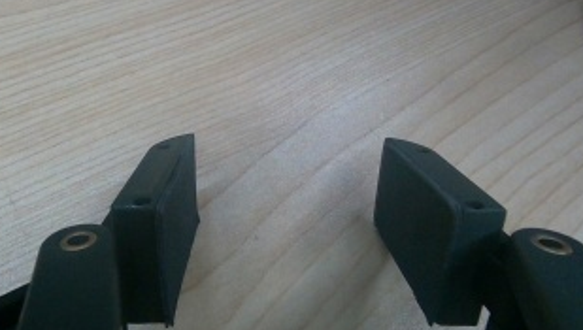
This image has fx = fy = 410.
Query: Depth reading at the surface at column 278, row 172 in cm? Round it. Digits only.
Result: 12
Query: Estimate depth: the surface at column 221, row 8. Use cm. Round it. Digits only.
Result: 15
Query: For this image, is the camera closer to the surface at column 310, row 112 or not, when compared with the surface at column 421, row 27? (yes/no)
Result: yes
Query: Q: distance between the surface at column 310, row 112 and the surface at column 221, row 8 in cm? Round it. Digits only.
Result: 5
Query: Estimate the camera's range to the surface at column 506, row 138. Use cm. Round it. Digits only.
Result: 13
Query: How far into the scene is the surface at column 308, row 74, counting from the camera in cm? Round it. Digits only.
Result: 14
